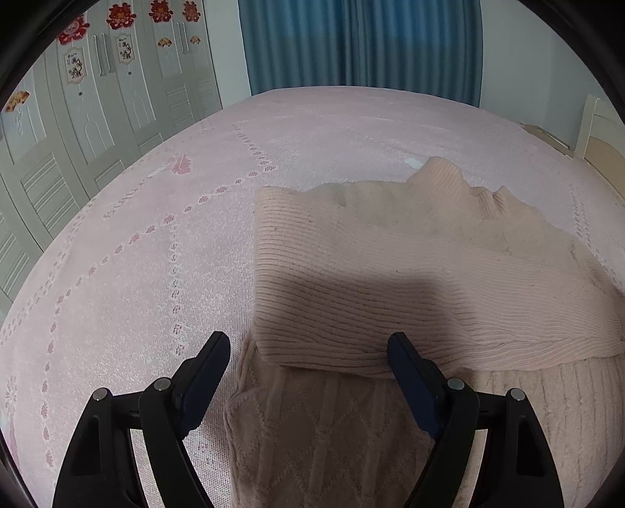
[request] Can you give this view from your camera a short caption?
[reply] A gripper reaches over a knit garment lying on a bed.
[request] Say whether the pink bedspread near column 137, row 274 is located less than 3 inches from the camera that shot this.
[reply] Nope
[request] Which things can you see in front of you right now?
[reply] I can see a beige-pink knit garment, a pale pink bedspread, a blue curtain, light-coloured cabinet doors with red decorations, and black gripper fingers.
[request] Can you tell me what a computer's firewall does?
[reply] A firewall monitors network traffic and blocks connections that its rules don't allow.
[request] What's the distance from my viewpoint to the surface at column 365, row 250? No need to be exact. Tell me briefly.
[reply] I'd say 7 inches.
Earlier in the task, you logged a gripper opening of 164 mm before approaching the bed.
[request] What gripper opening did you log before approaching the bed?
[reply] I logged a gripper opening of 164 mm.
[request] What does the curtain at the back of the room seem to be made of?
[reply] It seems to be made of blue fabric hanging in folds.
